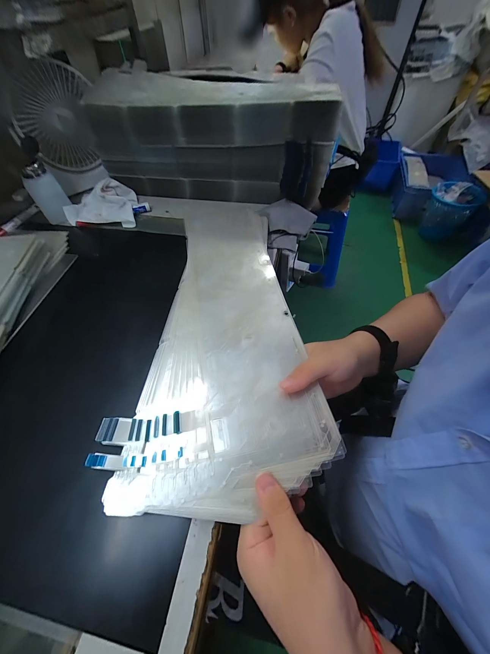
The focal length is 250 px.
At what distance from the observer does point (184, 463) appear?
0.225m

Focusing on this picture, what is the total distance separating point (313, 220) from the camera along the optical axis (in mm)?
480

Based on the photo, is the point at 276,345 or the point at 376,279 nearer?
the point at 276,345

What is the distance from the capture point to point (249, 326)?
0.310 metres

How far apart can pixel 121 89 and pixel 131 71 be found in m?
0.040

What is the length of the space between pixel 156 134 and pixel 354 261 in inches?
76.15

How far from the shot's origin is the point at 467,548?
0.183 meters

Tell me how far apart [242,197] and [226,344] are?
14.24 inches

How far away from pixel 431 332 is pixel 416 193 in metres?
2.291

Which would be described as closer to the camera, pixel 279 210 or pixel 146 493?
pixel 146 493

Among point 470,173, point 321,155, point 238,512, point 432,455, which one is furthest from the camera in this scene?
point 470,173

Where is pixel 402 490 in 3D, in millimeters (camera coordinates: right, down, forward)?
(156, 162, 245)

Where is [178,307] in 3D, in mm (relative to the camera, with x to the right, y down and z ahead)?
(-91, -26, 336)

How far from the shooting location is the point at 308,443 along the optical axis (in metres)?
0.226

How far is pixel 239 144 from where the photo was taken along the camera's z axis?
431 mm

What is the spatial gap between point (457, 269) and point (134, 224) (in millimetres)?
538

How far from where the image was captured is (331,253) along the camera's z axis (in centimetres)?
148.1

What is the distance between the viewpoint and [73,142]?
0.512m

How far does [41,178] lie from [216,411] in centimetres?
52.4

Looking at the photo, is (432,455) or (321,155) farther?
(321,155)

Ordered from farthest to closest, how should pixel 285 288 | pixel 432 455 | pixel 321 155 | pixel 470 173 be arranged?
1. pixel 470 173
2. pixel 285 288
3. pixel 321 155
4. pixel 432 455

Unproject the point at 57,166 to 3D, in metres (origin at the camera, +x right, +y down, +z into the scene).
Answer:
(-0.390, -0.333, 0.513)

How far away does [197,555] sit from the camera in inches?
8.31
